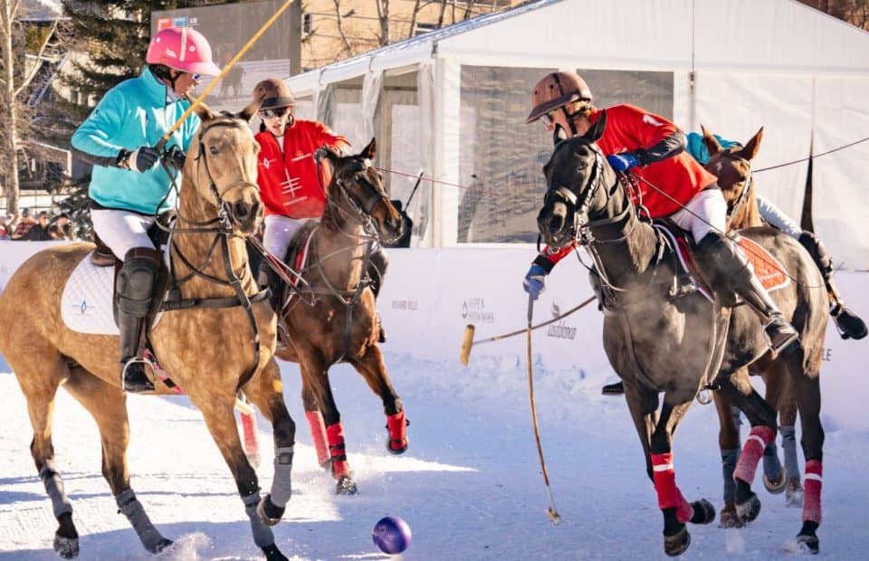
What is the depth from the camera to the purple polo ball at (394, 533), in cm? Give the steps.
Edges: (371, 535), (411, 535)
Real size parallel to the image plane ≈ 21.2 cm
Apparent size = 411 - 371 = 40 px
Focal length ≈ 2320 px
Depth = focal length × real size / apparent size = 2320 × 21.2 / 40 = 1229.6 cm
